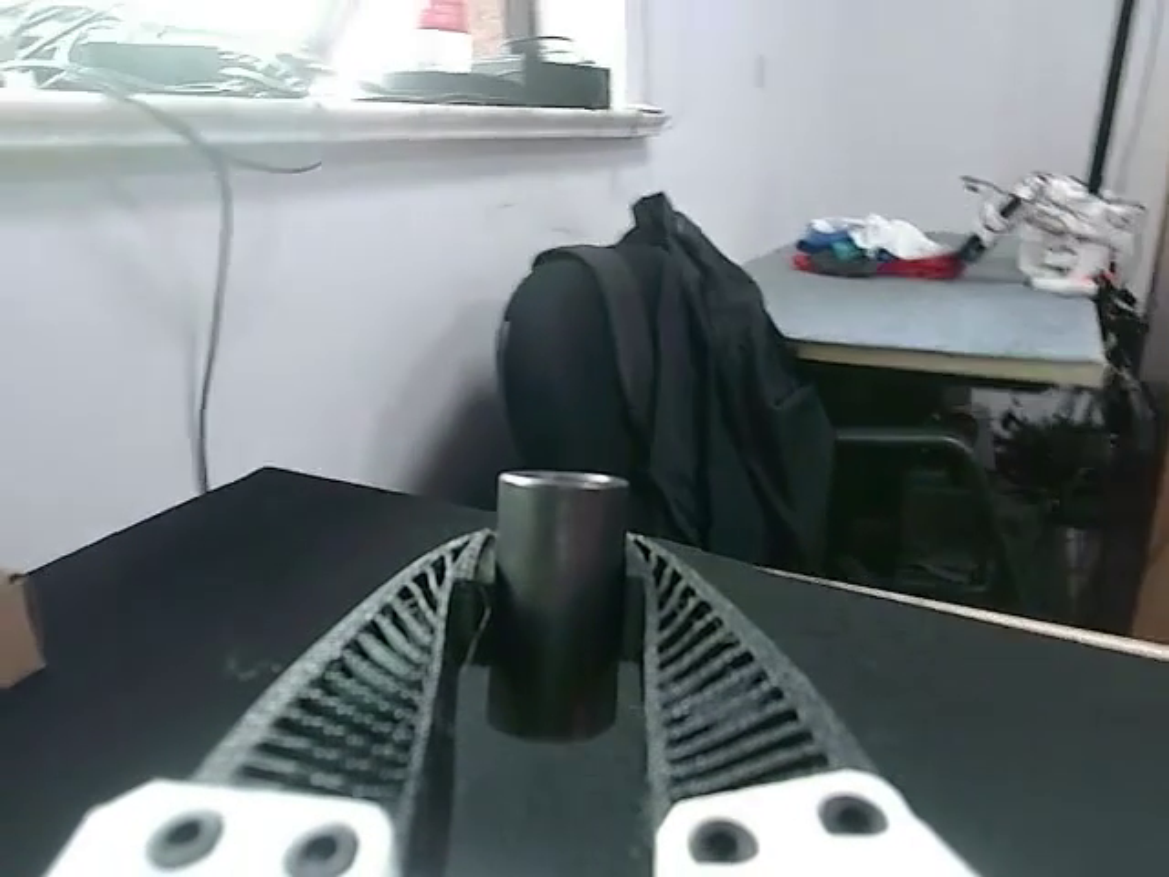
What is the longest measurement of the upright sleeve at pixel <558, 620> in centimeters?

approx. 3.9 cm

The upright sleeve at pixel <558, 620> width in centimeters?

approx. 1.9 cm

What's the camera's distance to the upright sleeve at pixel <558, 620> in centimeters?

approx. 12.3 cm

